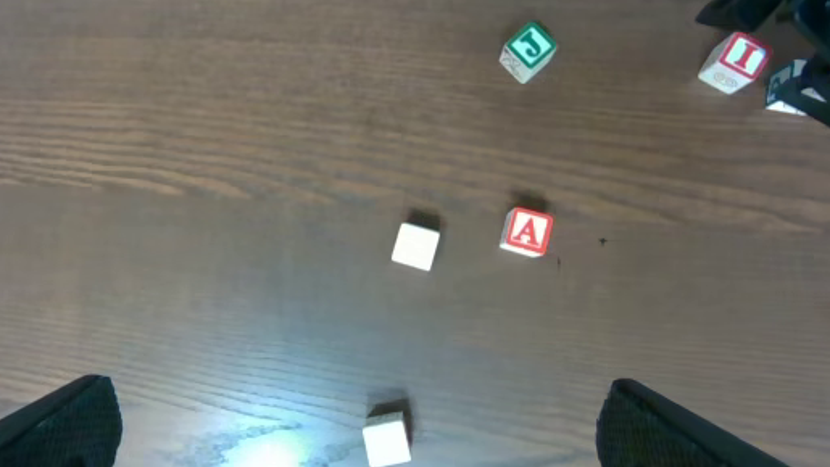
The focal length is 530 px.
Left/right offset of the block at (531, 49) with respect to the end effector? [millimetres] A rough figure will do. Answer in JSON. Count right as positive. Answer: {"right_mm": 139}
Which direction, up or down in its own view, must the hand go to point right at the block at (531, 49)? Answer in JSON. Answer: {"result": "up"}
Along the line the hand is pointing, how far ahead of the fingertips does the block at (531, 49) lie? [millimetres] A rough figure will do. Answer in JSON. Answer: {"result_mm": 355}
